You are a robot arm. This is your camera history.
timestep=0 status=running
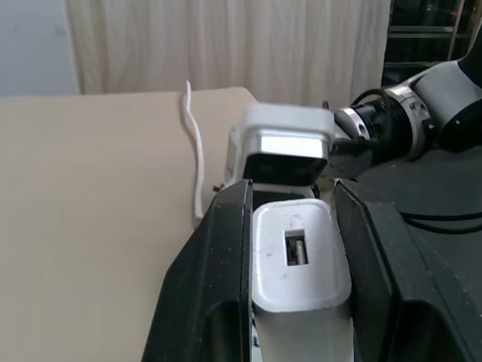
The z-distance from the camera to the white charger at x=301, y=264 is 83 mm.
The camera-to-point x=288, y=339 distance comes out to 81 mm.
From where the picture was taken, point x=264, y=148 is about 181 mm away.
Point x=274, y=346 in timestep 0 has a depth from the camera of 84 mm.
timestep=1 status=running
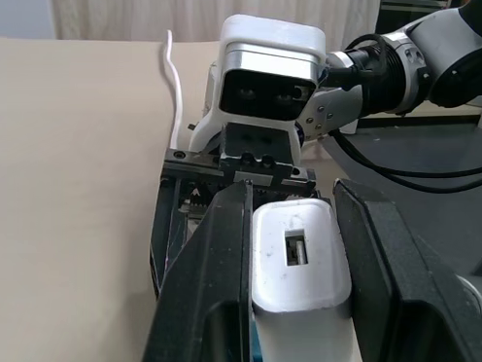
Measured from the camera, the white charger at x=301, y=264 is 84 mm away.
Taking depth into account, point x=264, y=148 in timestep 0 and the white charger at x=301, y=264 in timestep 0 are 104 mm apart.
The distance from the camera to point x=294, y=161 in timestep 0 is 189 mm.
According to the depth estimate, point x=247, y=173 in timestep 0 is 201 mm from the camera.
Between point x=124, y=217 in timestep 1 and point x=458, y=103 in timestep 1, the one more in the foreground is point x=124, y=217 in timestep 1.
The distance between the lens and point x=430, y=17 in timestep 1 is 289 mm.
